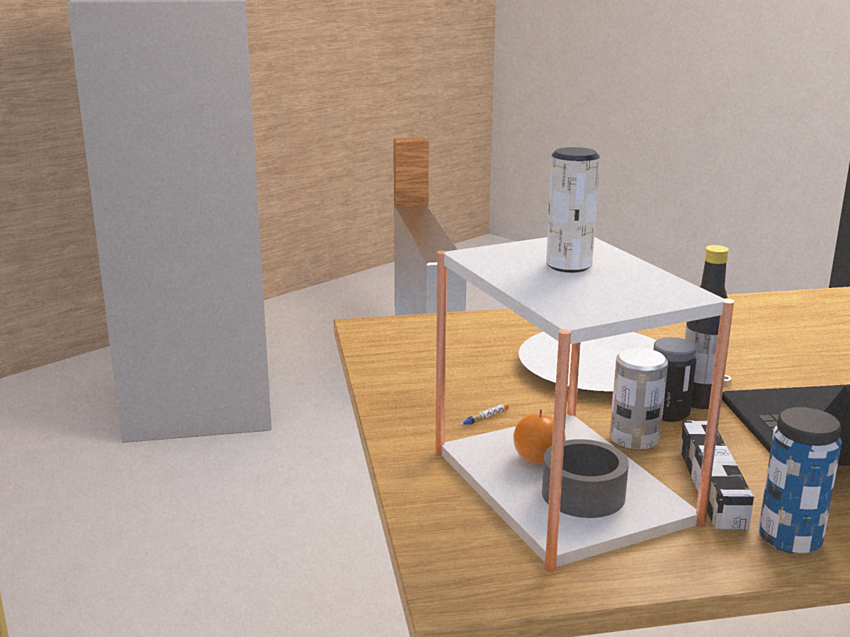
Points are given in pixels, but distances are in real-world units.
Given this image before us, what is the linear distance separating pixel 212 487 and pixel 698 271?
2.276 metres

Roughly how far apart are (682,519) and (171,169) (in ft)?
6.172

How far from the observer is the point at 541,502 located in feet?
3.788

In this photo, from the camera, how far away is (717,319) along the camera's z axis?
135.9 centimetres

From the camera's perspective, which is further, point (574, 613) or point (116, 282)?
point (116, 282)

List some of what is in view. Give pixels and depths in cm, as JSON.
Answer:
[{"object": "jar", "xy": [677, 376], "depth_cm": 134.2}]

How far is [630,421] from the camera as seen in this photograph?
1282 millimetres

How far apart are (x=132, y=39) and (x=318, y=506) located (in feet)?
4.197

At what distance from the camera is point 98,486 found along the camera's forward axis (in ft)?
8.716

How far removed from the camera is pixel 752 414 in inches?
53.93

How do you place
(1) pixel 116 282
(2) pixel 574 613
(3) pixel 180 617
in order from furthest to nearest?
(1) pixel 116 282 > (3) pixel 180 617 > (2) pixel 574 613

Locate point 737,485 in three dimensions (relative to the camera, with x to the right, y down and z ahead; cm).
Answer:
(35.9, 19.2, 113.3)

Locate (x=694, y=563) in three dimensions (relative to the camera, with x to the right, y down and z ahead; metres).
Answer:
(0.292, 0.266, 1.071)

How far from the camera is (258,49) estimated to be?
3637 mm

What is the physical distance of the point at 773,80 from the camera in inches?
141.60

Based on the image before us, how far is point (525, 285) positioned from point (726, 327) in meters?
0.216

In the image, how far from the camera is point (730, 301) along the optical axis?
1034 mm

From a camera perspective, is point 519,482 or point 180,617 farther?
point 180,617
